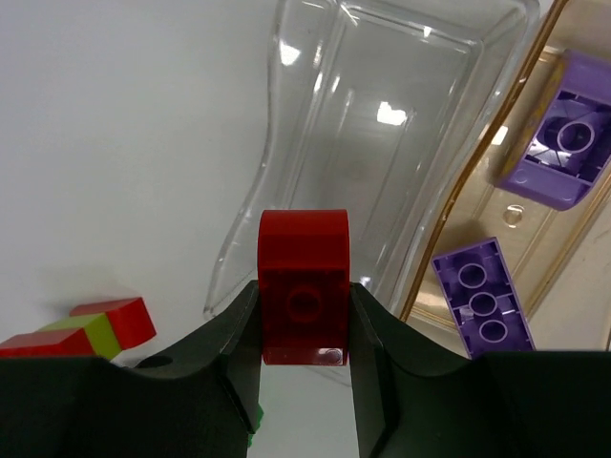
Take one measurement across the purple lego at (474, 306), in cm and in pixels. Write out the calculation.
Actual size ~ 3.1 cm
Edges: (452, 314), (514, 292)
Apparent size = sqrt((514 - 452)**2 + (314 - 292)**2) = 66 px
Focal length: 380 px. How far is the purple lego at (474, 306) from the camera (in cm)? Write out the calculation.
Distance = focal length * actual size / apparent size = 380 * 3.1 / 66 = 17.8 cm
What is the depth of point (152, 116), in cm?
22.1
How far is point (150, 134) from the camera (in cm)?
22.5
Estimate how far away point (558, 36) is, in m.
0.157
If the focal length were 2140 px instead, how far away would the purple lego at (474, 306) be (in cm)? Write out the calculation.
Distance = focal length * actual size / apparent size = 2140 * 3.1 / 66 = 100.5 cm
